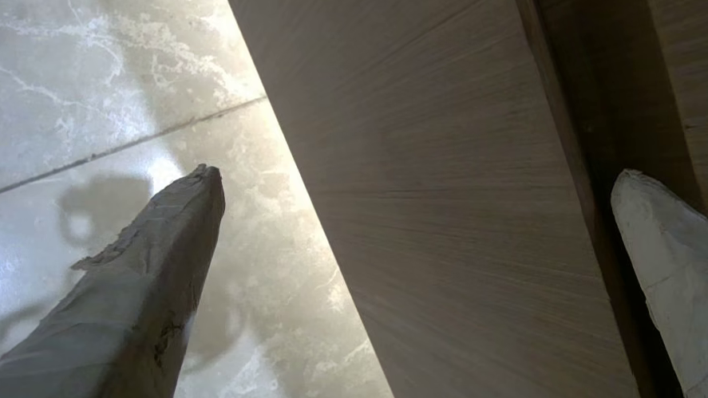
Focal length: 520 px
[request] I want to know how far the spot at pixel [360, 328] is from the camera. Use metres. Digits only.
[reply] 0.618
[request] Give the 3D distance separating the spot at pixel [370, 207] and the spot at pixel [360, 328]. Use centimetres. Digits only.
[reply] 38.8
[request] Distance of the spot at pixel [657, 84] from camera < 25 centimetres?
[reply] yes
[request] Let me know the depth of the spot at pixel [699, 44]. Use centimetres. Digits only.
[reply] 9.0
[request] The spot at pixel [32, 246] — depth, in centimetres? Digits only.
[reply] 50.4
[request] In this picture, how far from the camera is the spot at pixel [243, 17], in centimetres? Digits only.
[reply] 33.6
